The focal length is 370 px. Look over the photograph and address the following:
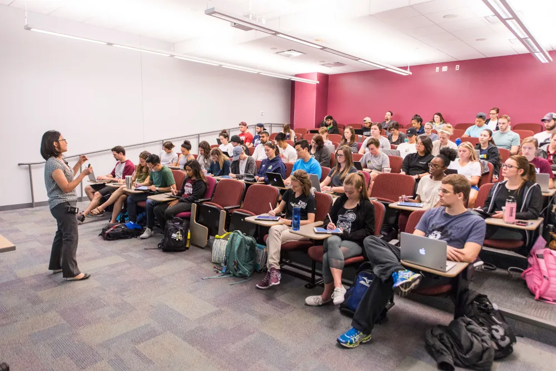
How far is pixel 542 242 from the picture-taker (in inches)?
126

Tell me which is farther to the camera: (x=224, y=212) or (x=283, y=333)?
(x=224, y=212)

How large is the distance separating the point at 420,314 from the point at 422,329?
0.22 m

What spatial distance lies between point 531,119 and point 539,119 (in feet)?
0.48

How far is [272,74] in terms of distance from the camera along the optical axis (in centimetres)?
1017

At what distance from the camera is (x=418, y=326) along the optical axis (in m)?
2.87

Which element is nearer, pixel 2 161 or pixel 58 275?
pixel 58 275

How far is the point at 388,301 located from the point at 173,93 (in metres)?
8.10

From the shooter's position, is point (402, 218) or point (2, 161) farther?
point (2, 161)

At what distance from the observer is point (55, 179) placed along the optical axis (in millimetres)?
3408

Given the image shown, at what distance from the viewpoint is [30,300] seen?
3271mm

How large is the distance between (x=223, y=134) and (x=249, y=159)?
7.03 feet

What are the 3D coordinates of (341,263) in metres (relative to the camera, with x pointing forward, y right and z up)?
(3.04, 0.52, -0.64)

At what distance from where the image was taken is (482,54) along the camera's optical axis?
30.0ft

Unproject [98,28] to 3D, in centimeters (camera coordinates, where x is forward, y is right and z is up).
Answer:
(772, -374, 326)

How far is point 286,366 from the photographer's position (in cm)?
237

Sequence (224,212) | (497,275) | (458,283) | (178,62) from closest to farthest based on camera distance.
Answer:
(458,283) → (497,275) → (224,212) → (178,62)

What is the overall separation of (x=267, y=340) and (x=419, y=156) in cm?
330

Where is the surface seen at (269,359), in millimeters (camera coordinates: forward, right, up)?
(2457, -53, -1150)

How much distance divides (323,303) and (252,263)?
95 cm

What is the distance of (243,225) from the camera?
13.6ft

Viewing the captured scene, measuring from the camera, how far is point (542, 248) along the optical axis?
10.5ft

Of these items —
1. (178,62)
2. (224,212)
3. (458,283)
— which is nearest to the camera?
(458,283)
